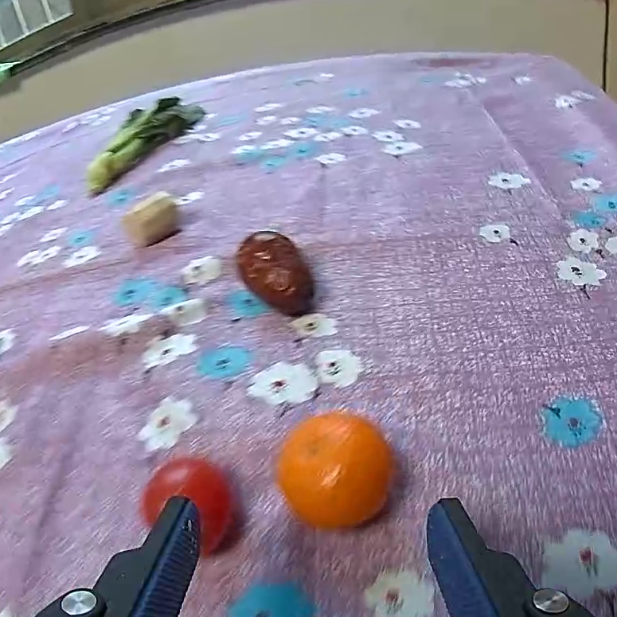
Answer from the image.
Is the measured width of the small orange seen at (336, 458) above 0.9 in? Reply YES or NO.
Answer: YES
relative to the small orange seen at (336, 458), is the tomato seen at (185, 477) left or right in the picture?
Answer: left
